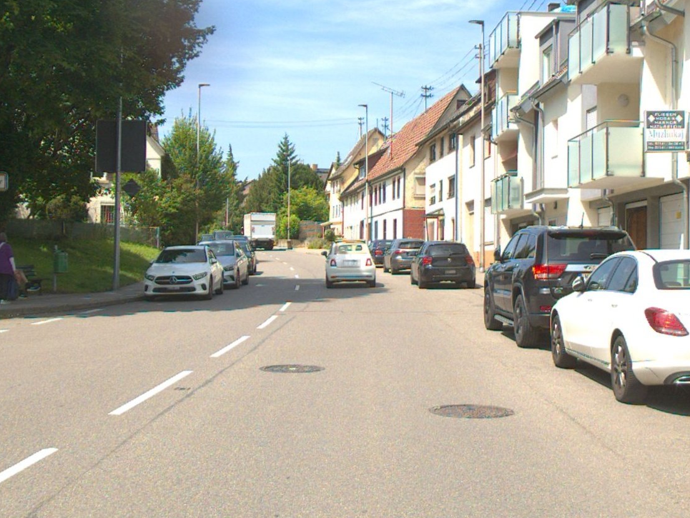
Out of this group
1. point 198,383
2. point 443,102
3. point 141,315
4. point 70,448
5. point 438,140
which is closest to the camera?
point 70,448

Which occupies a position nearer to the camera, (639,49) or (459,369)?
(459,369)

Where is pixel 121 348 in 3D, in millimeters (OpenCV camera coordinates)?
(-3306, 1267, 14994)

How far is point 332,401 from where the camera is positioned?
10.00 meters

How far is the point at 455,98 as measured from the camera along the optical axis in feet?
203

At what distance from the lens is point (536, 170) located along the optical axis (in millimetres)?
35807

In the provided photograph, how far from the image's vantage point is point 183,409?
9.44 meters

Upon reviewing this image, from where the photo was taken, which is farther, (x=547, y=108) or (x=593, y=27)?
(x=547, y=108)

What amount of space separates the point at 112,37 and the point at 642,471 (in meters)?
20.7

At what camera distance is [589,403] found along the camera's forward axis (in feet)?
32.7

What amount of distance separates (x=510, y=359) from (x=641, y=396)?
416cm

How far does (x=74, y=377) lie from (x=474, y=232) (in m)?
36.1

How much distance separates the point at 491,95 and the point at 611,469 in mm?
41003

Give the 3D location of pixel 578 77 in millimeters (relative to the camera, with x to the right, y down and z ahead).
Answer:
(6165, -4565, 26444)

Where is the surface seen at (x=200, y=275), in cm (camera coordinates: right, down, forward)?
(-385, 41, 2702)

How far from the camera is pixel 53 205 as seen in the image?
146ft

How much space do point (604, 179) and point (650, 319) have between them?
15.3 m

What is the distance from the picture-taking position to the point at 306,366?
41.7ft

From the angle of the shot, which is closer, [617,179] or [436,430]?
[436,430]

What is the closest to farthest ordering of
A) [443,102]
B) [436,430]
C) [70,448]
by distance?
[70,448] < [436,430] < [443,102]

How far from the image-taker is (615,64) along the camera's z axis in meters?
24.5

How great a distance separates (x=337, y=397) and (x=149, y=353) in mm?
4677

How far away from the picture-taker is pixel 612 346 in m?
10.3
